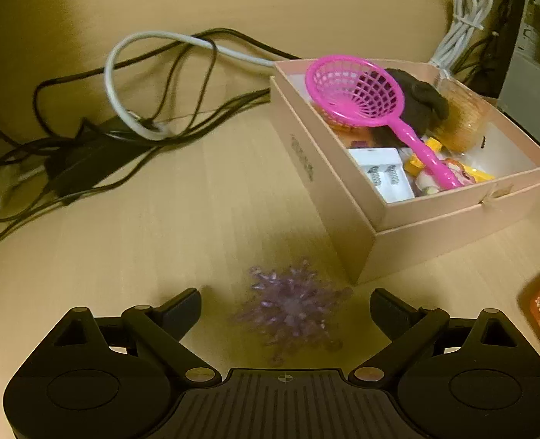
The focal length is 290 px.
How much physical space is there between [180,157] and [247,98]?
0.104m

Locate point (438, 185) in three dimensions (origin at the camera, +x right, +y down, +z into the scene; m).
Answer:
(0.114, -0.023, 0.171)

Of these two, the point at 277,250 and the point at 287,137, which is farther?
the point at 287,137

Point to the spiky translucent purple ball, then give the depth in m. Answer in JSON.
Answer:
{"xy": [289, 315], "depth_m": 0.153}

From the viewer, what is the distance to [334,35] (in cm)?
26.5

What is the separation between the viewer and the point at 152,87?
0.859ft

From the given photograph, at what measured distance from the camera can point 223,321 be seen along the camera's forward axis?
0.500 ft

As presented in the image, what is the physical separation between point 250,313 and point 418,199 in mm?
106

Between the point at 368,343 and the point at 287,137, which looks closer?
the point at 368,343

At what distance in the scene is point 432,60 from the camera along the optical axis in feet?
0.928

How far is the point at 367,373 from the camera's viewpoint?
59 mm

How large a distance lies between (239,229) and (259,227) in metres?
0.014

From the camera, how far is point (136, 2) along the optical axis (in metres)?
0.192

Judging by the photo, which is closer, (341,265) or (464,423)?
(464,423)

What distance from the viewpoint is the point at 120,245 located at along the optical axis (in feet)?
0.619

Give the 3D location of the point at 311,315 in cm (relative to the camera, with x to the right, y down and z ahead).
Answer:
(2.3, 5.3, 15.2)

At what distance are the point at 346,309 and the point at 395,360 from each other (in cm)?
9.2

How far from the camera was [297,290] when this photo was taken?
0.162m
